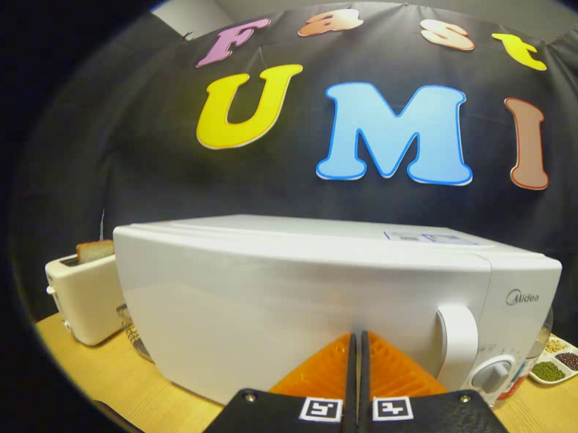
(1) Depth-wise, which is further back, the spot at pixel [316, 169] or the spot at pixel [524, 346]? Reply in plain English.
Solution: Probably the spot at pixel [316, 169].
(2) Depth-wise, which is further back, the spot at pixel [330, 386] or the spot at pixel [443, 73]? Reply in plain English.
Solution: Probably the spot at pixel [443, 73].
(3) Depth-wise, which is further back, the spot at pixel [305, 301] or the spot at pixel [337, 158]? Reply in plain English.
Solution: Probably the spot at pixel [337, 158].
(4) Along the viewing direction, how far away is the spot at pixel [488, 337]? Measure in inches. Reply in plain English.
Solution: 3.7 inches, roughly.
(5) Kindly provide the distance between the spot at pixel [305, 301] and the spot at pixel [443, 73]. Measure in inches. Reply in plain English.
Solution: About 26.6 inches apart.
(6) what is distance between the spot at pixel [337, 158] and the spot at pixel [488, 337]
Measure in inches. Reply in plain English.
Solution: That's roughly 18.8 inches.
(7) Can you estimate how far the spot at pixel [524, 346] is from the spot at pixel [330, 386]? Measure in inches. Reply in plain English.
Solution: Close to 6.0 inches.
